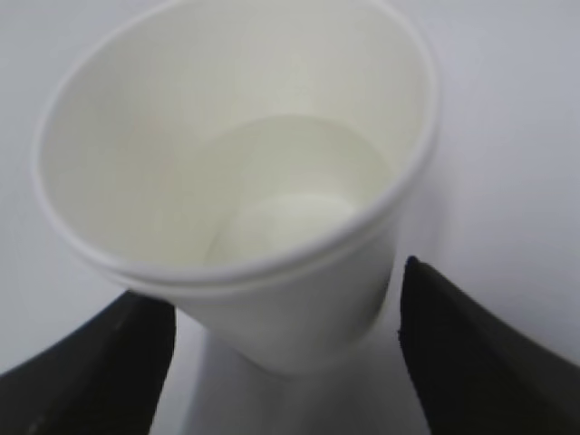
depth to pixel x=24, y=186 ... 21.2 centimeters.
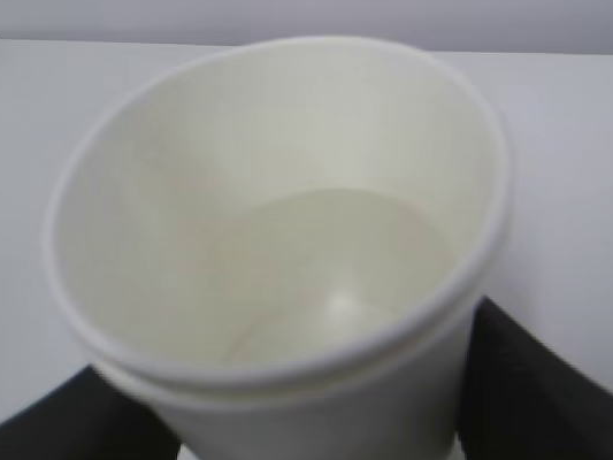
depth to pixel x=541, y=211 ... 18.6 centimeters.
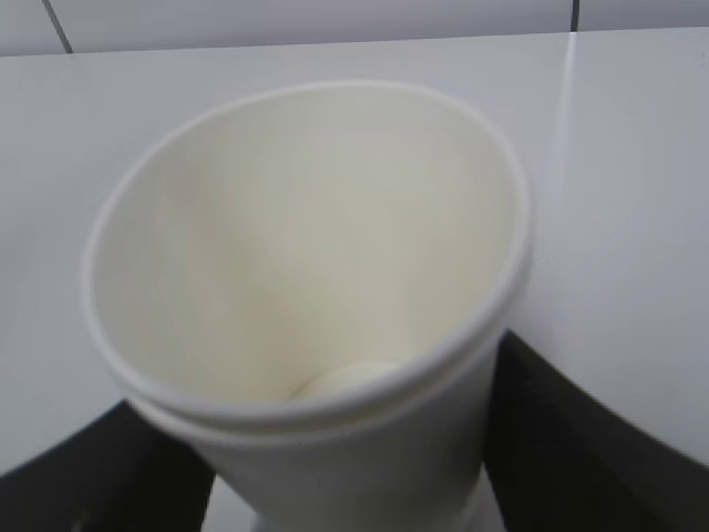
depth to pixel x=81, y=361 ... 19.1 centimeters.
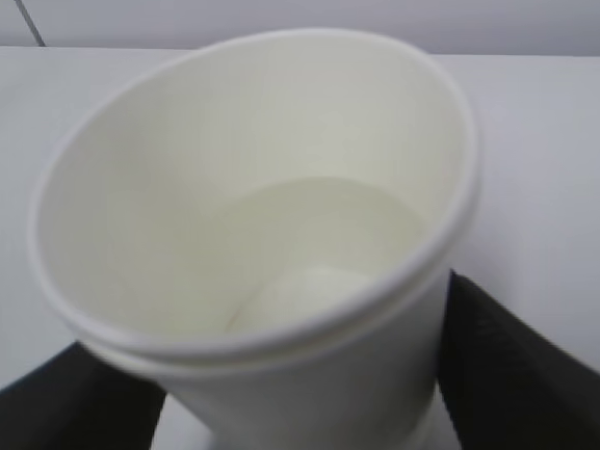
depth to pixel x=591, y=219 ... 16.8 centimeters.
